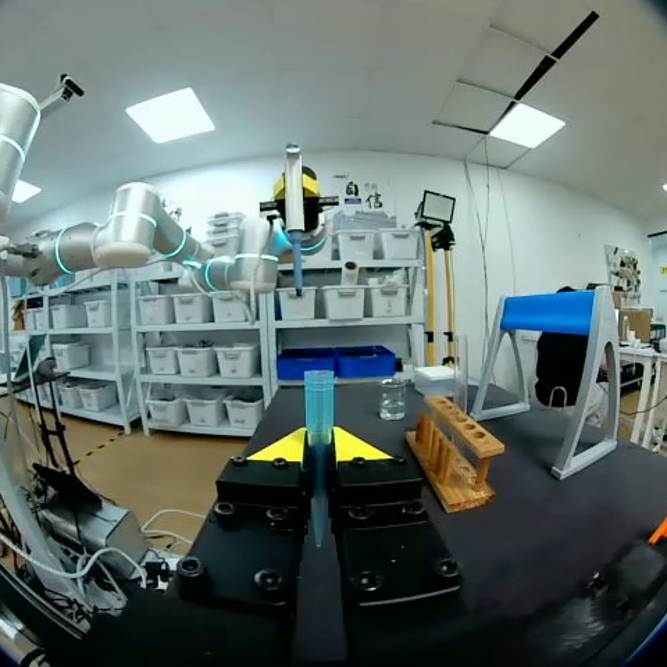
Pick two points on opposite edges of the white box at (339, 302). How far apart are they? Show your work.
Actual size ≈ 25.9 cm
Edges: (325, 302), (363, 302)
Apparent size = 363 - 325 = 38 px
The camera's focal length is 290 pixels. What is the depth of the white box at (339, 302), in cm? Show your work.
Depth = focal length × actual size / apparent size = 290 × 25.9 / 38 = 197.7 cm
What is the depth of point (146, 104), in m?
1.41
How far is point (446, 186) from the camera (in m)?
2.57
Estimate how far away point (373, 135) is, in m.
2.27
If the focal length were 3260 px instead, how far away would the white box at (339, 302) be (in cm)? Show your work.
Depth = focal length × actual size / apparent size = 3260 × 25.9 / 38 = 2221.9 cm
